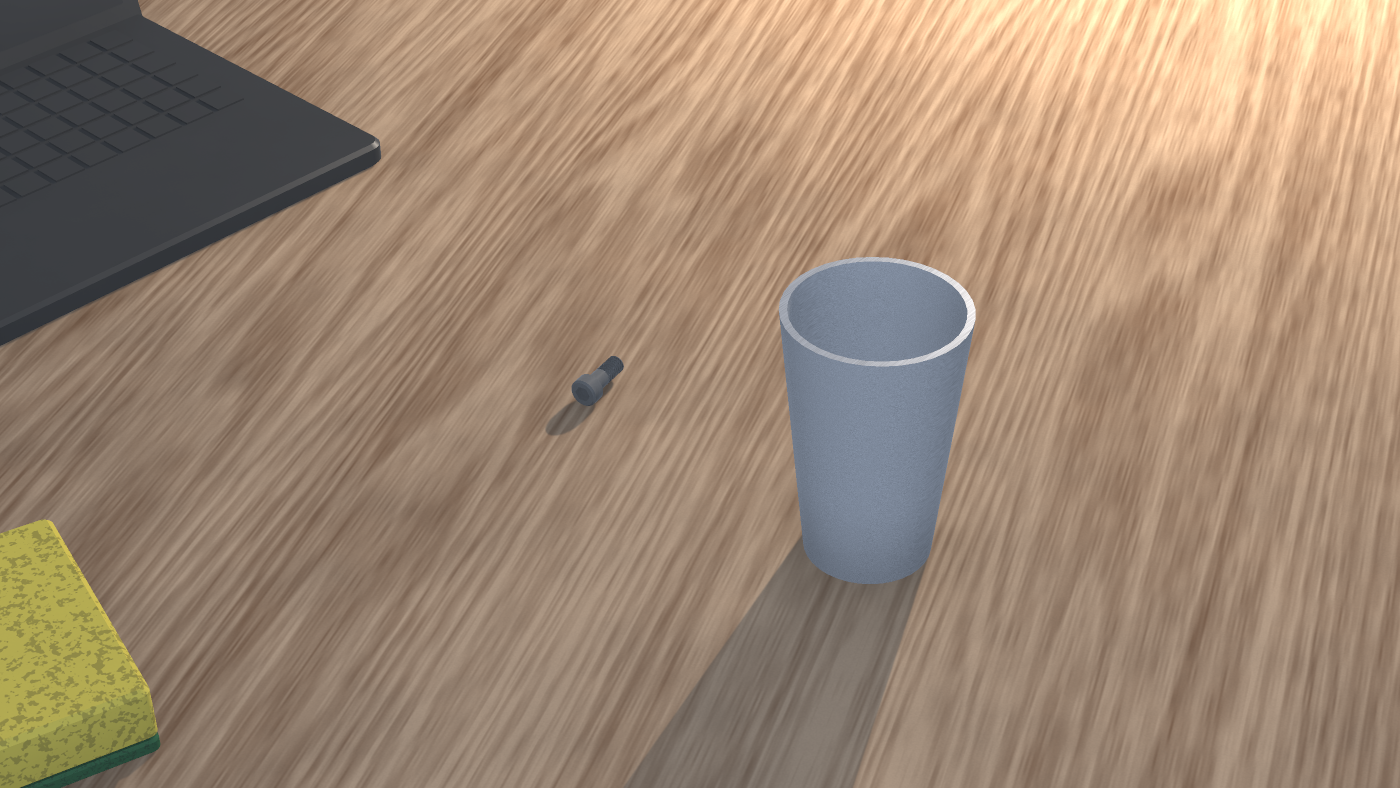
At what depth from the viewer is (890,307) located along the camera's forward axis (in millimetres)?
868

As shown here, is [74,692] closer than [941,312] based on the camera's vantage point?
Yes

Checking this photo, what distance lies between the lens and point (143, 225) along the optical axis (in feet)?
3.506

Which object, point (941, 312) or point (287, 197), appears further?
point (287, 197)

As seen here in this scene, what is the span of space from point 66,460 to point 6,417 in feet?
0.143

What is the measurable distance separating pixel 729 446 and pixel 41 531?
0.273 m

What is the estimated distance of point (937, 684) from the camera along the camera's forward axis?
2.729 feet

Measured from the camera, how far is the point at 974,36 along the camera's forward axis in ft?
4.070

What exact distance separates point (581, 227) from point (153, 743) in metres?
0.371

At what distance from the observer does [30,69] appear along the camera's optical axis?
119.4cm

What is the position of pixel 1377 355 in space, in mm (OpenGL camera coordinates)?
(292, 17, -996)

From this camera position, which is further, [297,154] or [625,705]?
[297,154]

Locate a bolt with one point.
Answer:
[596,381]

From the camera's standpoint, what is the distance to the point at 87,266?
3.414 feet

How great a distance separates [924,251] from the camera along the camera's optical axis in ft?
3.500

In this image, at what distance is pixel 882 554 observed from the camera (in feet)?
2.843

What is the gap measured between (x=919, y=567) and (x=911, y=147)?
0.323 meters

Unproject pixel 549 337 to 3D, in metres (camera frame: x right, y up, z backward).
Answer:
(-0.066, 0.025, -1.013)
